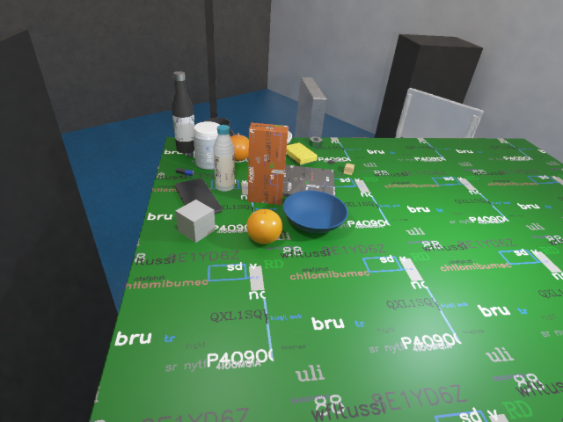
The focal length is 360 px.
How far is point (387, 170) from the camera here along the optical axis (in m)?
1.101

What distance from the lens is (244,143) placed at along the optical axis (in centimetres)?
104.1

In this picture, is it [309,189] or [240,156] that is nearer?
[309,189]

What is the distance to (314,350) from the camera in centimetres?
58.8

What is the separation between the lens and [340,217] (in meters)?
0.850

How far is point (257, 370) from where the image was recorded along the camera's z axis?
1.816 feet

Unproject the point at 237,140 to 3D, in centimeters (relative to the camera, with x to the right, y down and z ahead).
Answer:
(-12.6, -20.5, 103.8)

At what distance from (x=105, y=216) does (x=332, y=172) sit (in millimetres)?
1758

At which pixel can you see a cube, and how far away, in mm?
(195, 221), 747 mm

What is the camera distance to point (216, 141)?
87.8cm

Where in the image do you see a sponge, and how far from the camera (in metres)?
(301,155), 1.088 metres

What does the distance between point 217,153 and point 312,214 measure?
27.9 cm

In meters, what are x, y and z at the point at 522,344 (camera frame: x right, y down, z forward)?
(0.419, 0.232, 0.625)

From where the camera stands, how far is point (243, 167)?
1054mm

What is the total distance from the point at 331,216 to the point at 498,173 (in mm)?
633

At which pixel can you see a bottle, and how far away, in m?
[183,116], 1.029 m

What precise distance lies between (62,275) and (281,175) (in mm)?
786

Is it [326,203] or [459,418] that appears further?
[326,203]

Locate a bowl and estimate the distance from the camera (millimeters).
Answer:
(315, 211), 893 millimeters

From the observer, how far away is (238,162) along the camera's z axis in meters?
1.078

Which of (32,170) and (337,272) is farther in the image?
(32,170)
